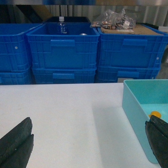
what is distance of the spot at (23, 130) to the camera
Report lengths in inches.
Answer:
Maybe 3.2 inches.
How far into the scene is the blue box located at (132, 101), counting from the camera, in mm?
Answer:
The camera is 404 millimeters from the blue box located at (132, 101).
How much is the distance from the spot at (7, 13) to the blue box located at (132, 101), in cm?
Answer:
They're about 121.0 centimeters apart.
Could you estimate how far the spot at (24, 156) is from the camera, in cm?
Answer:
8.5 centimeters from the camera.
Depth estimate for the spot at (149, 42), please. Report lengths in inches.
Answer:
I'd estimate 25.8 inches.
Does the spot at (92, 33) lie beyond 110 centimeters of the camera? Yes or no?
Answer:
No.
